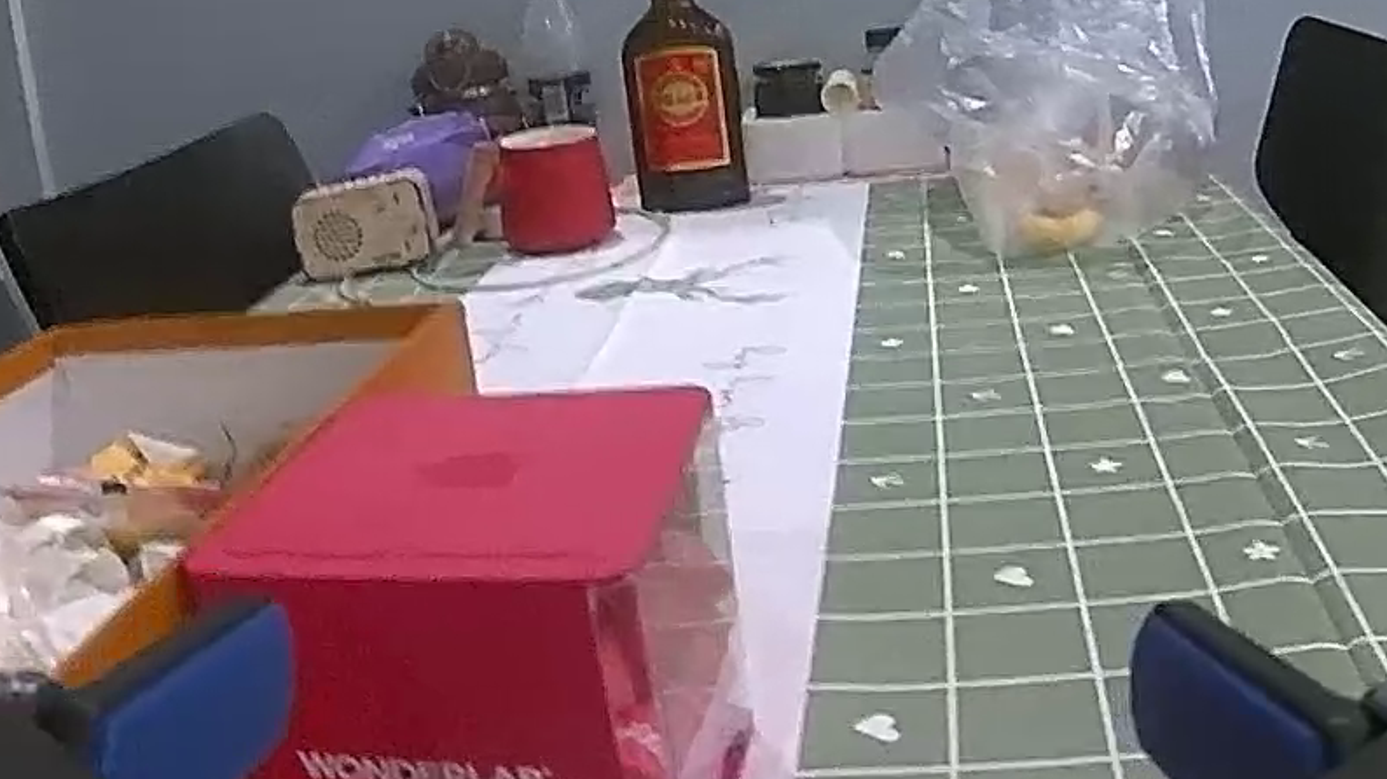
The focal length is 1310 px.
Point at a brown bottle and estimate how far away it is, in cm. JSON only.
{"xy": [682, 55], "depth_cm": 110.3}
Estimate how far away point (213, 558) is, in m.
0.30
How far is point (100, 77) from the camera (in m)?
1.36
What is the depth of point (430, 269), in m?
1.04
